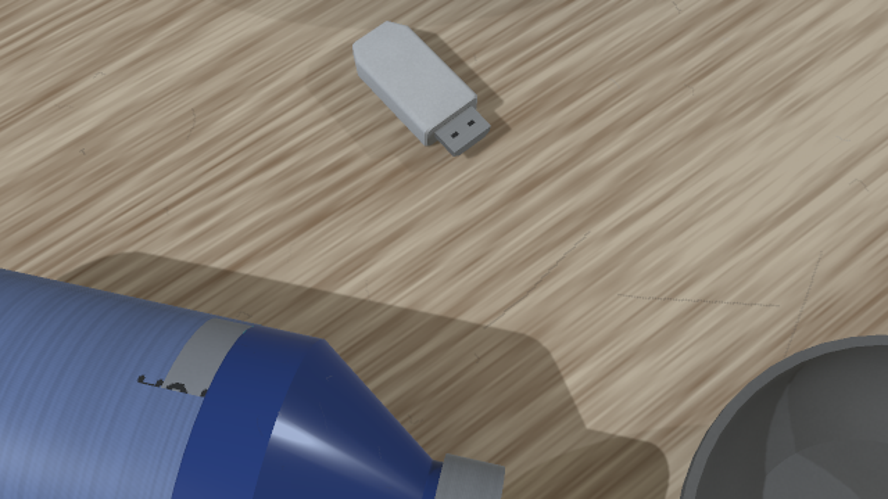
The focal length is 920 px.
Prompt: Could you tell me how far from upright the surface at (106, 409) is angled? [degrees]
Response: 86°

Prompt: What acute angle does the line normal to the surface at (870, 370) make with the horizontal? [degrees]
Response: 29°

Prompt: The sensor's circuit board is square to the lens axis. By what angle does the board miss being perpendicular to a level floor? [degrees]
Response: 67°

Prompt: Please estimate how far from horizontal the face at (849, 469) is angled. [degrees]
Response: 0°

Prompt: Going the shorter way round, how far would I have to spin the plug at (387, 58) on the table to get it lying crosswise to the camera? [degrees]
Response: 50°

